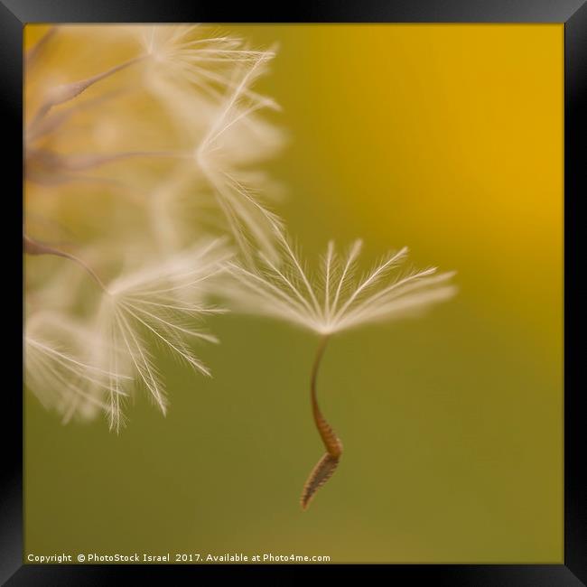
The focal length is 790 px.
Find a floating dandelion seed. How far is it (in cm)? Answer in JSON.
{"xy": [335, 311], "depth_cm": 4.9}
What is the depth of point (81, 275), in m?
0.05
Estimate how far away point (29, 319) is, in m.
0.05
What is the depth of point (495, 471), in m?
0.05
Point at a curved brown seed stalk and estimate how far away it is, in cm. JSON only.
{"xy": [327, 440], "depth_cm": 4.9}
